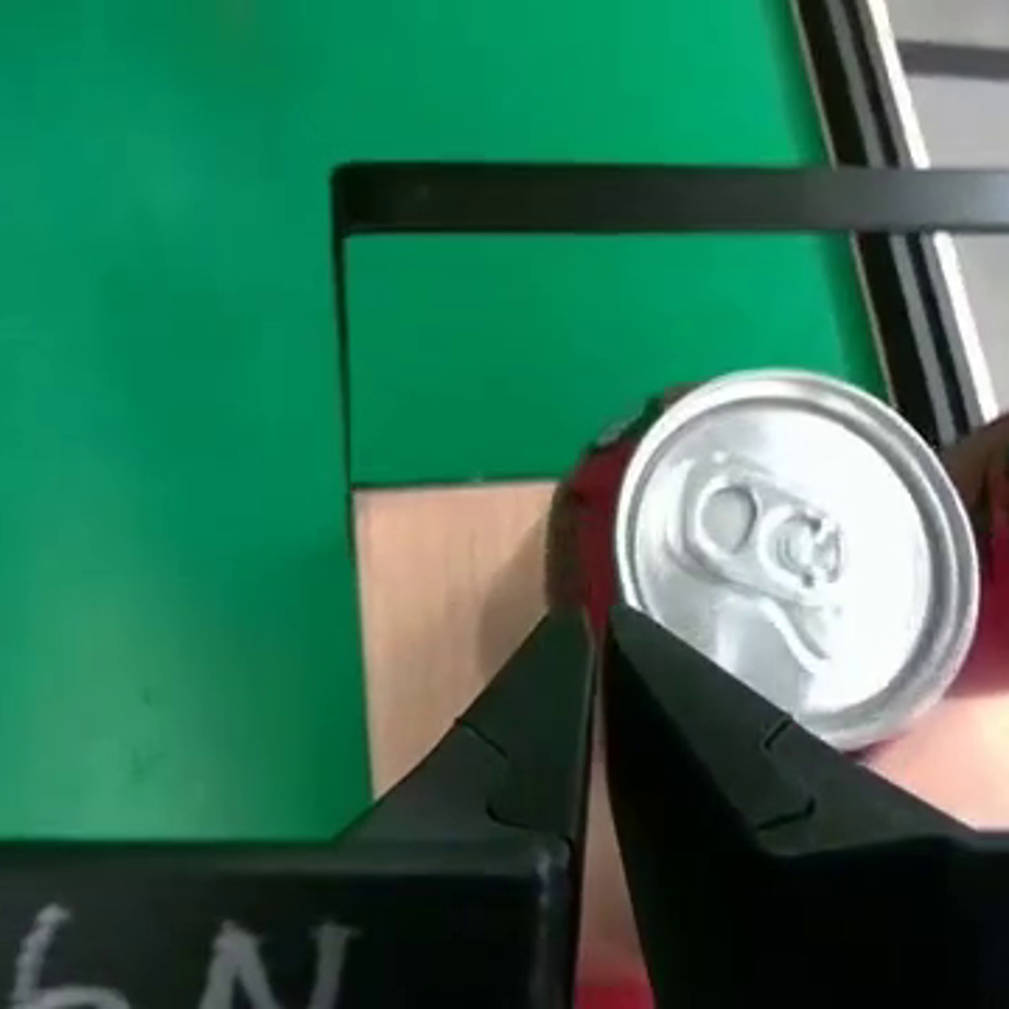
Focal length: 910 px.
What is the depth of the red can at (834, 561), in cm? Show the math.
Actual span ~ 6.1 cm
Edges: (596, 445), (972, 628)
Span in the image = sqrt((972 - 596)**2 + (628 - 445)**2) = 418 px
Distance from the camera = focal length * actual span / span in the image = 910 * 6.1 / 418 = 13.3 cm
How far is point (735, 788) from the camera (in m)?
0.064
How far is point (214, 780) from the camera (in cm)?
26.3
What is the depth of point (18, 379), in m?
0.288
